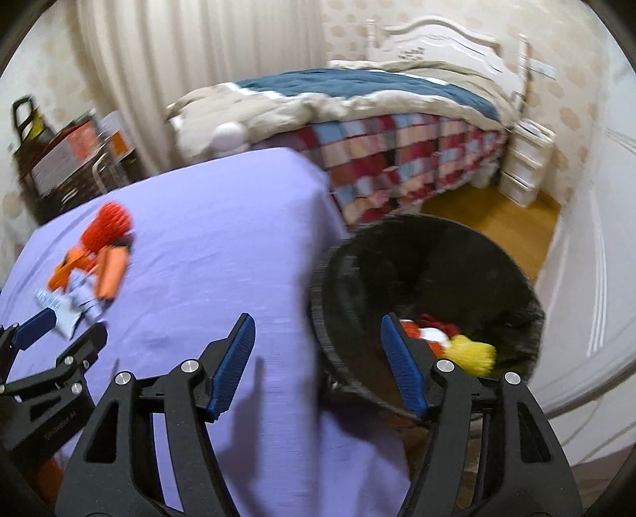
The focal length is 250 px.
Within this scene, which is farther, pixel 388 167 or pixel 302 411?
pixel 388 167

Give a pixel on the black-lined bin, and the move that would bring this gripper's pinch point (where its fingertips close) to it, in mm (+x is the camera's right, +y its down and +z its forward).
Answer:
(329,278), offset (11, -12, 144)

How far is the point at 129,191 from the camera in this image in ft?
1.08

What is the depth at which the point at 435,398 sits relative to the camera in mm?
61

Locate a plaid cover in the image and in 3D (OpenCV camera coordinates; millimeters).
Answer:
(397, 158), at (238, -295, 672)

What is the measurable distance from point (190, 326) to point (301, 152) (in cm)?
43.7

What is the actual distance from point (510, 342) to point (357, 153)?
1.734 feet

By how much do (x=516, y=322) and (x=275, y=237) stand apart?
0.962ft

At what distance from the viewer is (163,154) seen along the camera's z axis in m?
1.57

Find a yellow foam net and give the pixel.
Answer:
(472,351)

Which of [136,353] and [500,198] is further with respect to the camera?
[500,198]

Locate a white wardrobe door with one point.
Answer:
[596, 278]

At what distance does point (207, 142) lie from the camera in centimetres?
41.7

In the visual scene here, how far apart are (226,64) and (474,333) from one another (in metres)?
2.17

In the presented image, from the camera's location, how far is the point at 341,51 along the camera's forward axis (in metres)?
1.88

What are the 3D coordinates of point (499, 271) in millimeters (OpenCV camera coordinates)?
(246, 20, 268)

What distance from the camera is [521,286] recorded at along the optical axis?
0.23 metres

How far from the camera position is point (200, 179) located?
302mm

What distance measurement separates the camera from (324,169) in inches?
21.34

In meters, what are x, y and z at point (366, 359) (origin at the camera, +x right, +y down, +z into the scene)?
(0.050, 0.109, 0.240)
